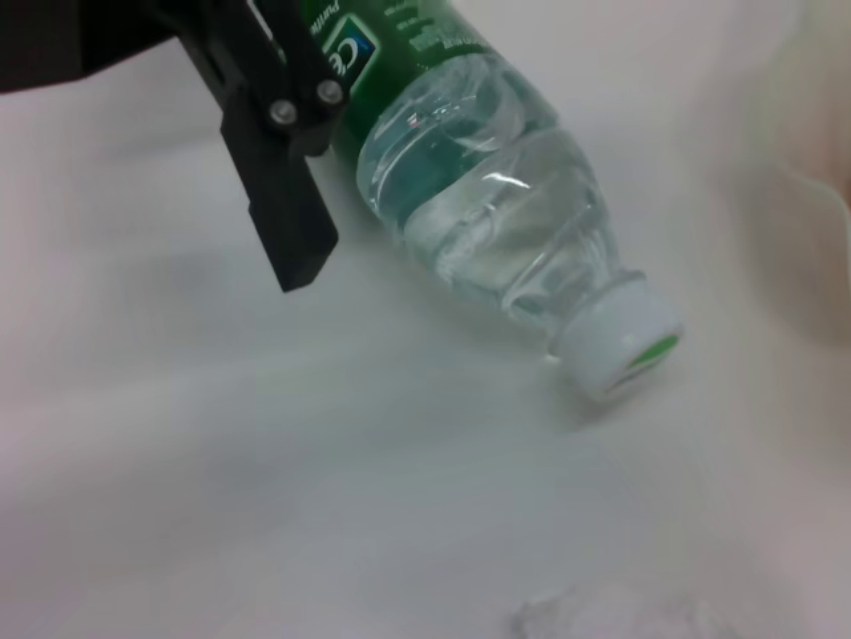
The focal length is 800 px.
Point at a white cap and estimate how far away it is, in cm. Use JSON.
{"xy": [625, 332], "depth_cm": 20.3}
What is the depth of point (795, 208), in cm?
27.7
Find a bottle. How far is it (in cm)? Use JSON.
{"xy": [468, 167], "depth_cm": 21.5}
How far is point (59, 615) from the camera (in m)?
0.211
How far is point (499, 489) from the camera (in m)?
0.228
